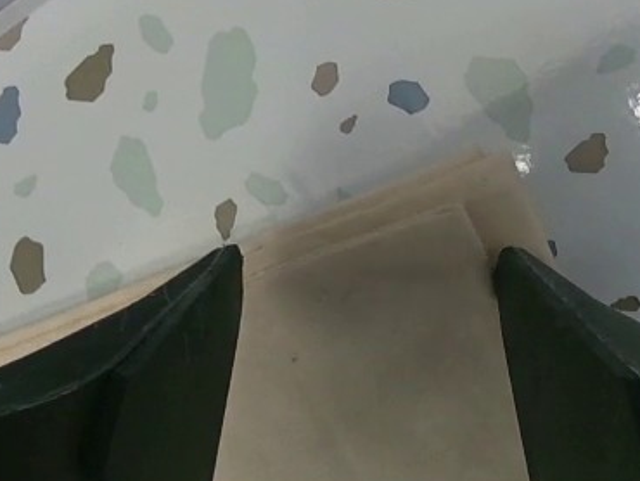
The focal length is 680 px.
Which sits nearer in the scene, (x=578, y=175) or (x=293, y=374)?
(x=578, y=175)

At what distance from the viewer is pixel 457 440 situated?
16.4 cm

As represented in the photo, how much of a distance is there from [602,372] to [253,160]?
0.362 ft

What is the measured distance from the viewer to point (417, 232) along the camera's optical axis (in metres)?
0.160

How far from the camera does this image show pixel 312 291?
171mm

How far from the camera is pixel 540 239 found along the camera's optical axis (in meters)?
0.151

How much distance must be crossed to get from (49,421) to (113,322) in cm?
3.9

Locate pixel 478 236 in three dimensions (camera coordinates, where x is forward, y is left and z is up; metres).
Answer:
(0.155, -0.037, 0.001)

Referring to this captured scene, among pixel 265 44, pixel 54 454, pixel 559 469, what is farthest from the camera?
pixel 265 44

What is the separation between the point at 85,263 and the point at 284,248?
59mm

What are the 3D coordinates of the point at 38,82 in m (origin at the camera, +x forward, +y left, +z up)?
(0.191, 0.077, 0.044)

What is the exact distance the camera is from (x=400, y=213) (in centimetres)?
16.1

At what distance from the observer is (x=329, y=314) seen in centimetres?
17.0

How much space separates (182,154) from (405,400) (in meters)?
0.084

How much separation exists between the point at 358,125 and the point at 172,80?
2.03 inches

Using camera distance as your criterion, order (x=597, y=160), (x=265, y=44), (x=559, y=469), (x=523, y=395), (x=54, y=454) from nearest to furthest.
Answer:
(x=54, y=454) < (x=559, y=469) < (x=523, y=395) < (x=597, y=160) < (x=265, y=44)

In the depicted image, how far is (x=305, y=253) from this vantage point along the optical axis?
17.0cm

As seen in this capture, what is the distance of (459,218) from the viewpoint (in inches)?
6.15

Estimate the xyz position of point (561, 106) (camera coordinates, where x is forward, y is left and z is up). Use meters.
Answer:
(0.146, -0.054, 0.030)

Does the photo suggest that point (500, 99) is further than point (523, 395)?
Yes

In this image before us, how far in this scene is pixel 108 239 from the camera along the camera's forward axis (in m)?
0.189

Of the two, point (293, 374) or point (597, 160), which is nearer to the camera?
point (597, 160)

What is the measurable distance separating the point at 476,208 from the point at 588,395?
0.240ft
